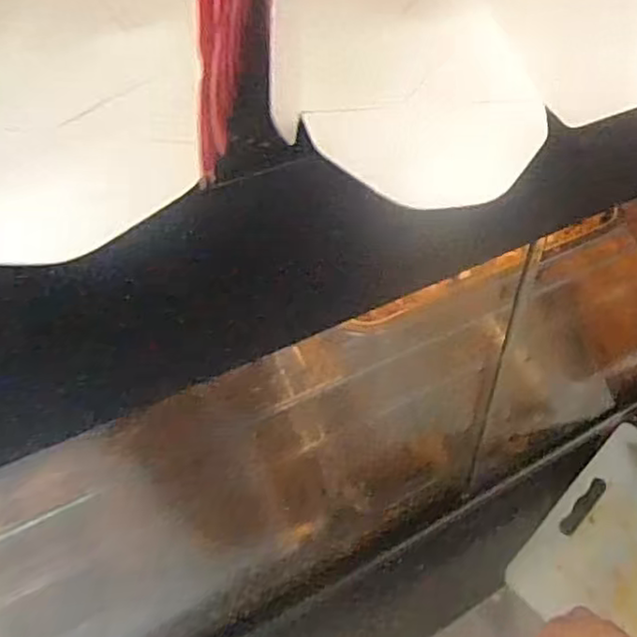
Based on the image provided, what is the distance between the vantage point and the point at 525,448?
0.701 m

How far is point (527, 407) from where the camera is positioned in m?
0.702

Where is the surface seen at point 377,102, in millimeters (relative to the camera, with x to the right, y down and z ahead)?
(24, -81, 242)

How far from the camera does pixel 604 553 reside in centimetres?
66.3

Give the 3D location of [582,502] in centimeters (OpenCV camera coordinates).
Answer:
(28.3, 19.2, 69.4)

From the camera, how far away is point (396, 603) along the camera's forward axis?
2.458 ft

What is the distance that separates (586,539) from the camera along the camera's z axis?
2.211 ft

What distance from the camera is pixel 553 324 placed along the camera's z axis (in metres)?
0.702

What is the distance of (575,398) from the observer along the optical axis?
2.338 ft

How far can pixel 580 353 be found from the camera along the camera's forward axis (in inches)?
27.93

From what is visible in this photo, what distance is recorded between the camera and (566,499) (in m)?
0.697
